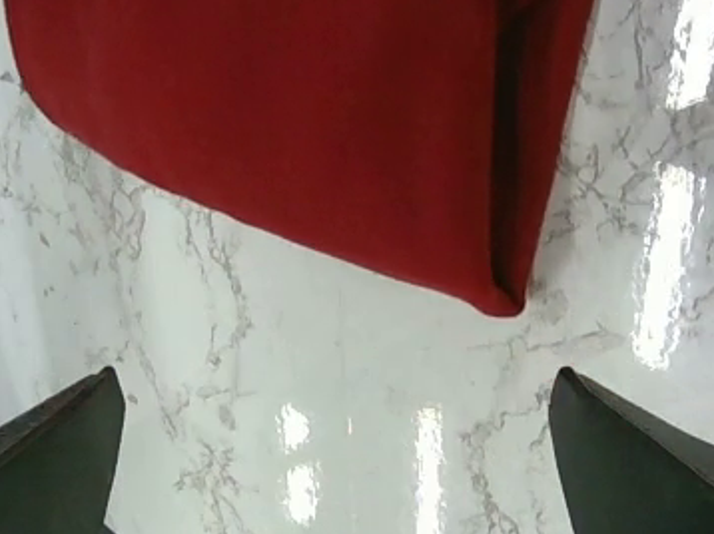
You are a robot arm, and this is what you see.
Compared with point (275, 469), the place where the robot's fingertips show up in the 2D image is higher.
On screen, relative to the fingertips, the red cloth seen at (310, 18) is higher.
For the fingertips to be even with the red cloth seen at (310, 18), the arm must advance 9.8 cm.
